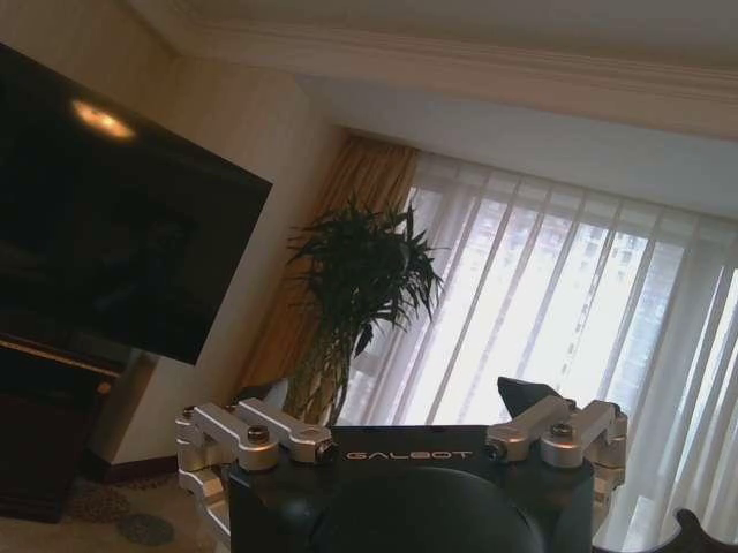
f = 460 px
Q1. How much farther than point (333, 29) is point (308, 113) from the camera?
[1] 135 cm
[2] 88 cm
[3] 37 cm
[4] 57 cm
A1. 3

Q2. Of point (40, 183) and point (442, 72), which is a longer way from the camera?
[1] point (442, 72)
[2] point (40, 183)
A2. 1

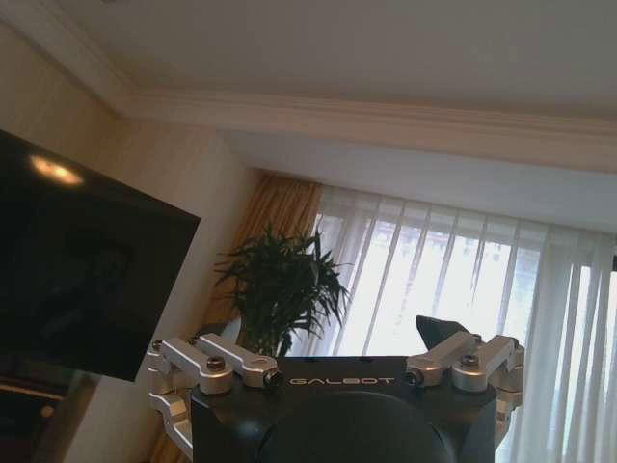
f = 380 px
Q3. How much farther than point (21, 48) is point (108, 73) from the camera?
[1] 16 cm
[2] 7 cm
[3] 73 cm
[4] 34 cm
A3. 4

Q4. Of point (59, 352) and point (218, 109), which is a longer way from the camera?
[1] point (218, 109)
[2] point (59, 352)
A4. 1

